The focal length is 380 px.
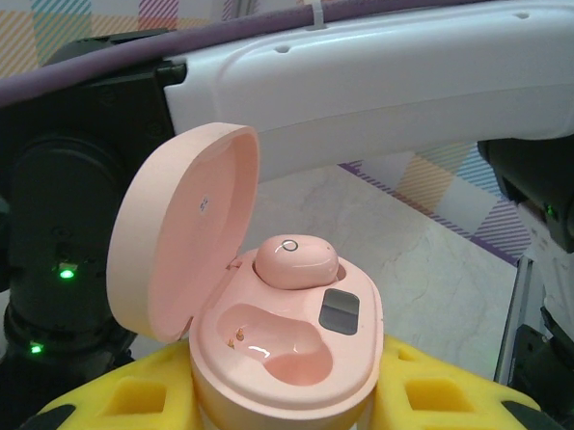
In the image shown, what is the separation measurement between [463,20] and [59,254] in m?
0.18

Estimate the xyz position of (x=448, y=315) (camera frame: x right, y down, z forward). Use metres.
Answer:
(0.218, 0.137, 0.511)

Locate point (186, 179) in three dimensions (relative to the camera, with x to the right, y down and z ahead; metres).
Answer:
(-0.018, -0.006, 0.066)

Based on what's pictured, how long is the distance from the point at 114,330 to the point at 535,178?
24.7cm

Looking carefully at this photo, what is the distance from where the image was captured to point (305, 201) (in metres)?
0.64

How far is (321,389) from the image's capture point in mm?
64

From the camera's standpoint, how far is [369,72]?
0.14m

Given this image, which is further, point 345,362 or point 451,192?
point 451,192

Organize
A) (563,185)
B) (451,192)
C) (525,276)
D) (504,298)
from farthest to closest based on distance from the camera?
(451,192), (525,276), (504,298), (563,185)

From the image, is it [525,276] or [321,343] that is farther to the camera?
[525,276]

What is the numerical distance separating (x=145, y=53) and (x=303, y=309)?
104 mm

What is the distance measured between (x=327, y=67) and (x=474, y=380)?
4.23 inches

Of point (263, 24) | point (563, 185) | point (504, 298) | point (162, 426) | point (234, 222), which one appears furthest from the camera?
point (504, 298)

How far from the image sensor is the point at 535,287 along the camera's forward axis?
62.6cm

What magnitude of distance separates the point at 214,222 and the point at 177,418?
0.04 meters

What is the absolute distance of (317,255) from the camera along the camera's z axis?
0.304 ft

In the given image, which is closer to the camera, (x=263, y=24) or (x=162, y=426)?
(x=162, y=426)

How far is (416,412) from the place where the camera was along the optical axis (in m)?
0.06

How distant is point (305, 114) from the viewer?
14.3 cm

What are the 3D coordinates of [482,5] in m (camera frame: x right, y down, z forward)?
(0.078, -0.084, 0.151)

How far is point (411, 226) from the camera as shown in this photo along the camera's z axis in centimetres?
67.4

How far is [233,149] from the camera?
0.09m

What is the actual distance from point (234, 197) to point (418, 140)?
0.320 ft
